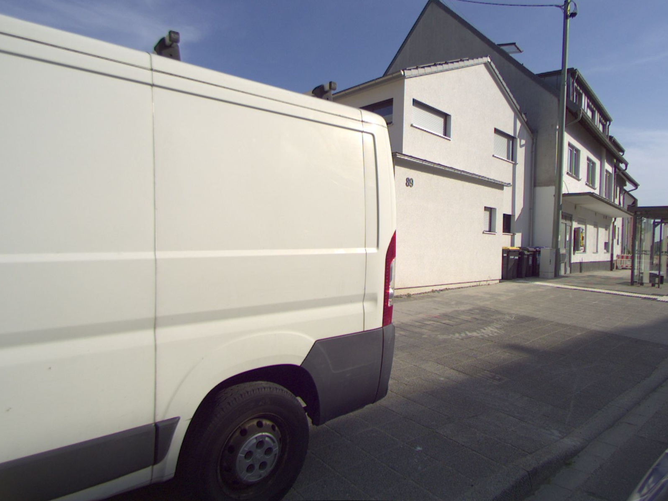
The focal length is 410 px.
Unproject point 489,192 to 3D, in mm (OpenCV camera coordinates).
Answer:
(4749, -1708, 12472)

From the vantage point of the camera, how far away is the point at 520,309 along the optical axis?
27.8 feet

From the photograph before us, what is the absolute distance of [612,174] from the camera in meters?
24.0

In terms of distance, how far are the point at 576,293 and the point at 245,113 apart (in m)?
10.8

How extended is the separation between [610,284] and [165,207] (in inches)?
562

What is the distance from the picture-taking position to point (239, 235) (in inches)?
77.6

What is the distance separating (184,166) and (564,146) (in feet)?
53.6

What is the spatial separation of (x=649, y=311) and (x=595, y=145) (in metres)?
15.1

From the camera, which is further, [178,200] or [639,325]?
[639,325]

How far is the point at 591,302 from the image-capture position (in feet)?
31.0

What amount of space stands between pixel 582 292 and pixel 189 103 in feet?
38.0

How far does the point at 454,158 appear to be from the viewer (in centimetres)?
1232

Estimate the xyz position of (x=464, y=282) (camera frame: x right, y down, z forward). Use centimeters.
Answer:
(371, 88, 1170)

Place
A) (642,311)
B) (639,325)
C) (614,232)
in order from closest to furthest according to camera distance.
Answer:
(639,325) → (642,311) → (614,232)

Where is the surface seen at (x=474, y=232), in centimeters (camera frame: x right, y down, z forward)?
(410, -51, 1195)

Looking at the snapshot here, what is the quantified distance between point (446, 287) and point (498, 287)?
160cm

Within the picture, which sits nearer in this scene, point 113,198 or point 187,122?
point 113,198

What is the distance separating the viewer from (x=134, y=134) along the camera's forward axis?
172 centimetres

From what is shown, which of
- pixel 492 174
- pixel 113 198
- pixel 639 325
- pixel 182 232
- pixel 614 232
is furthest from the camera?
pixel 614 232

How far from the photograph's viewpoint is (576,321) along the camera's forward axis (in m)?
7.52

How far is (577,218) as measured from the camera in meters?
18.2

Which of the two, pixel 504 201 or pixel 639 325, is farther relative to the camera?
pixel 504 201

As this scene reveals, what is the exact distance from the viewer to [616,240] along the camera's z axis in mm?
28288
